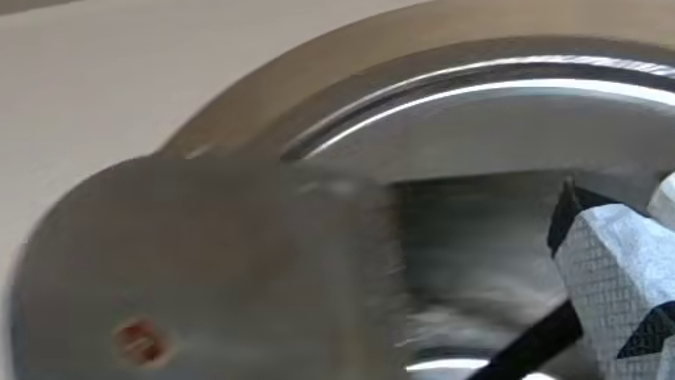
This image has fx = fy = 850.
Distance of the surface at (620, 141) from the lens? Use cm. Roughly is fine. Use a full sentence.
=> The surface at (620, 141) sits 30 centimetres from the camera.
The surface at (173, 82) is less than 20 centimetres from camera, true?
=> No.
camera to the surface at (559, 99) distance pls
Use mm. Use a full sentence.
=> The surface at (559, 99) has a depth from the camera of 309 millimetres.
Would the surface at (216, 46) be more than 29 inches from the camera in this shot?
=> No.
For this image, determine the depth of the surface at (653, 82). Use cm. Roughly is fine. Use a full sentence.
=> The distance from the camera to the surface at (653, 82) is 31 centimetres.
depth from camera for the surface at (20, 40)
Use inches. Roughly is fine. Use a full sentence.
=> The surface at (20, 40) sits 13 inches from the camera.
